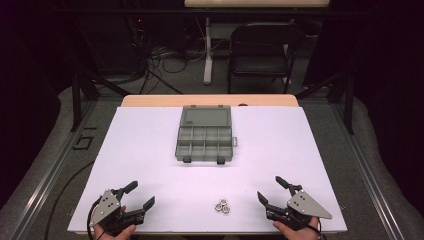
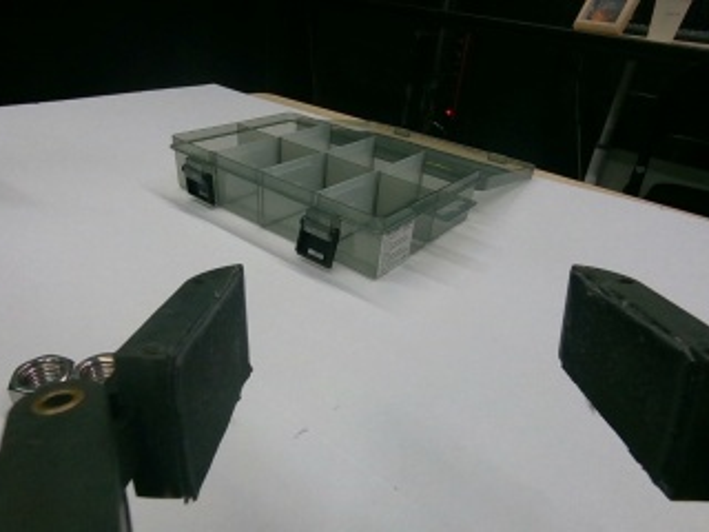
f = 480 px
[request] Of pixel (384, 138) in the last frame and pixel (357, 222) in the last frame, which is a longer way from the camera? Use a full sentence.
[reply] Of pixel (384, 138) in the last frame and pixel (357, 222) in the last frame, the one farther from the camera is pixel (384, 138) in the last frame.
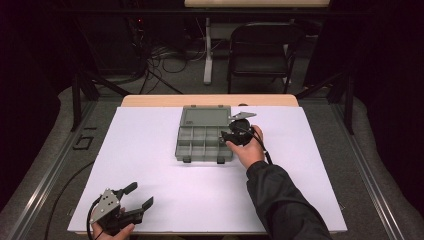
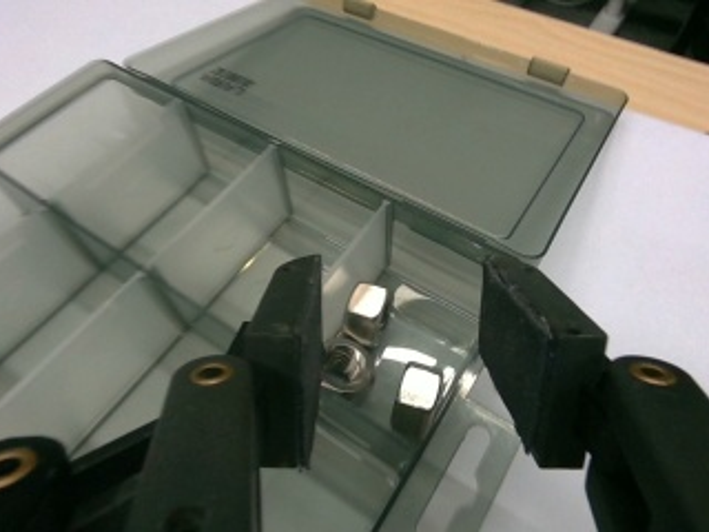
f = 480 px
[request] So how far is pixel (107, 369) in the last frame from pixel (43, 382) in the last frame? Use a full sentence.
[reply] Measured point to point, pixel (107, 369) in the last frame and pixel (43, 382) in the last frame are 0.8 inches apart.
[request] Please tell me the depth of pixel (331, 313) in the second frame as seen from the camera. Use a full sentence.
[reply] The photo places pixel (331, 313) in the second frame at a depth of 10.1 inches.
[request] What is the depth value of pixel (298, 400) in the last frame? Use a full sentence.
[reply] The distance from the camera to pixel (298, 400) in the last frame comes out to 2.8 inches.
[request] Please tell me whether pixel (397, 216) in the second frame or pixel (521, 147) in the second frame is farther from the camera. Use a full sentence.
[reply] For pixel (397, 216) in the second frame versus pixel (521, 147) in the second frame, the deeper object is pixel (521, 147) in the second frame.
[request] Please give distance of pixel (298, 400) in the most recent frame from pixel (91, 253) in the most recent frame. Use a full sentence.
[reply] From pixel (298, 400) in the most recent frame to pixel (91, 253) in the most recent frame it is 5.7 inches.
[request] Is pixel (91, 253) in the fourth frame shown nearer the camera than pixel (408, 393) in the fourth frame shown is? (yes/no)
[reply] No
